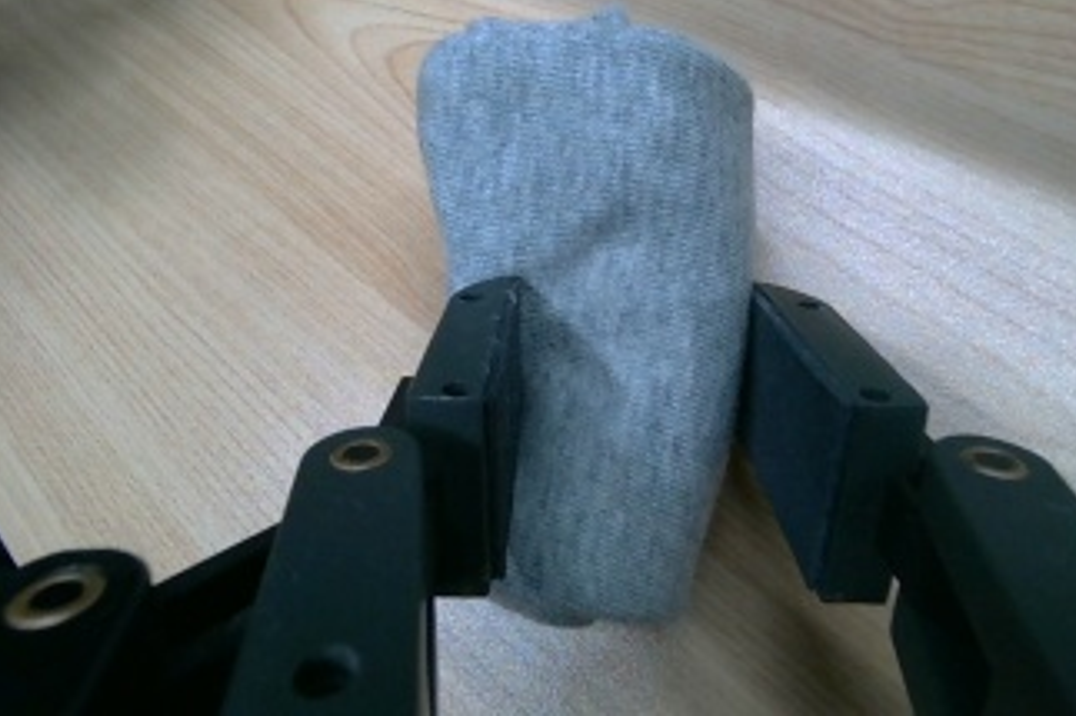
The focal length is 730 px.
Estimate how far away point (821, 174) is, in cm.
12.6
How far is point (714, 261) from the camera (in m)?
0.088
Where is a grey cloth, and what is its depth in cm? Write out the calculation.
Position in the image: (584, 118)
Edges: (586, 21), (586, 621)
Size in the image = 621 - 21 = 600 px
Real size ≈ 7.1 cm
Depth = focal length * real size / size in the image = 730 * 7.1 / 600 = 8.6 cm
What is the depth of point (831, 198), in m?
0.124
